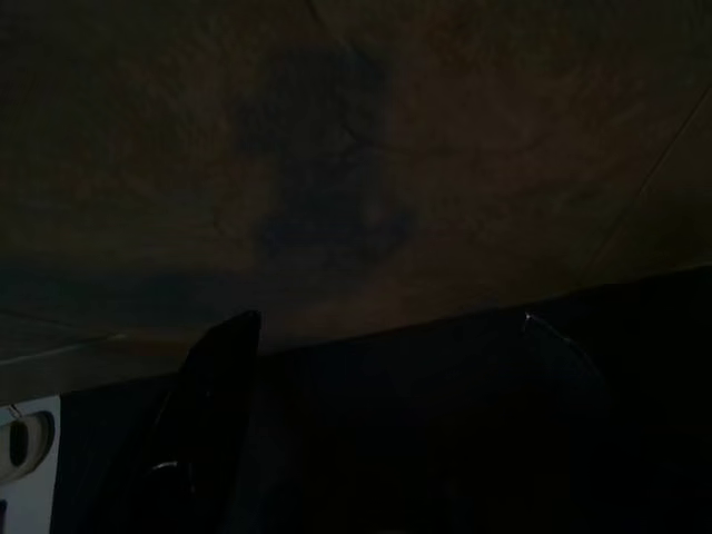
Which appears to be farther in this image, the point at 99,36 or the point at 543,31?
the point at 543,31

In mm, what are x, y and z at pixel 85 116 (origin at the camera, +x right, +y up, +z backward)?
(-106, 57, -180)

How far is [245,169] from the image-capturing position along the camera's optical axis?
22.7 centimetres

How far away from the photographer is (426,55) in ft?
0.58

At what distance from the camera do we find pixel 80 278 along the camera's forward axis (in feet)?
1.10

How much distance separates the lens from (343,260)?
0.37m

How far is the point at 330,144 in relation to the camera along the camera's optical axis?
0.715 feet

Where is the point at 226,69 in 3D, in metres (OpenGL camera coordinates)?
(-0.047, 0.072, -0.170)

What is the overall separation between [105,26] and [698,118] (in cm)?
29.2

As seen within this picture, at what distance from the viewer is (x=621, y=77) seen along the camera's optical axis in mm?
208

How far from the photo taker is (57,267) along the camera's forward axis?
309mm

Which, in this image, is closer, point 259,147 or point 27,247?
point 259,147

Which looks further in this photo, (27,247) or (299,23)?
(27,247)

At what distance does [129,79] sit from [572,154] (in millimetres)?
231

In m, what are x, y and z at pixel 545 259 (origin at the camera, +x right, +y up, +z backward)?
(0.199, 0.000, -0.461)

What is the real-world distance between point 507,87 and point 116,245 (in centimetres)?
24.5

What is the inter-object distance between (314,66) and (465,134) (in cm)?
9.0

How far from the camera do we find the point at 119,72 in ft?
0.54

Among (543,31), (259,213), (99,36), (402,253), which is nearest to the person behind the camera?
(99,36)

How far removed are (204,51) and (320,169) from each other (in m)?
0.09

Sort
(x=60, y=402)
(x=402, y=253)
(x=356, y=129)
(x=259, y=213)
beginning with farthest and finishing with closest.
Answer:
1. (x=60, y=402)
2. (x=402, y=253)
3. (x=259, y=213)
4. (x=356, y=129)

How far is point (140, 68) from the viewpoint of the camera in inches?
6.45

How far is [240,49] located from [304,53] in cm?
2.3
